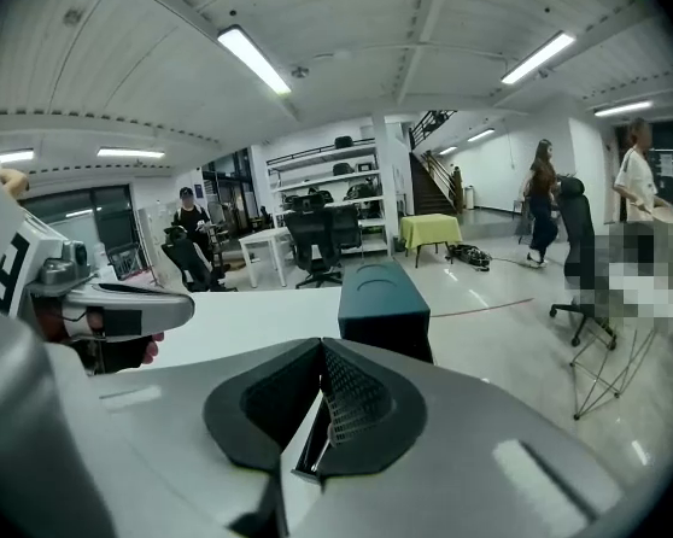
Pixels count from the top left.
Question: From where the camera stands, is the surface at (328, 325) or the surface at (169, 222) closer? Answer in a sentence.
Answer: Checking the surface at (328, 325) against the surface at (169, 222), the one with less depth is the surface at (328, 325).

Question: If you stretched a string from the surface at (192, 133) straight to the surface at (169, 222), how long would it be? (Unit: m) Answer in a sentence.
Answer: In the real scene, the surface at (192, 133) and the surface at (169, 222) are separated by 2.26 m, point to point.

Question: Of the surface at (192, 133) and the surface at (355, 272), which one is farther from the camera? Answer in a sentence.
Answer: Given the surface at (355, 272) and the surface at (192, 133), the farther one from the lens is the surface at (192, 133).

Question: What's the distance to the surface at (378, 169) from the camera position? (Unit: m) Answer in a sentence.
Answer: The surface at (378, 169) sits 2.94 m from the camera.

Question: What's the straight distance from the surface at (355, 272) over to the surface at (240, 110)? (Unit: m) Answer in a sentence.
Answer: The straight-line distance between the surface at (355, 272) and the surface at (240, 110) is 3.62 m.

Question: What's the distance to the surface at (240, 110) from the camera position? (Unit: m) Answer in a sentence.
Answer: From the viewpoint of this photo, the surface at (240, 110) is 2.20 m away.

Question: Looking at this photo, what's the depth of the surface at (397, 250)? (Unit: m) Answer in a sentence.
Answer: The distance from the camera to the surface at (397, 250) is 3.32 m.

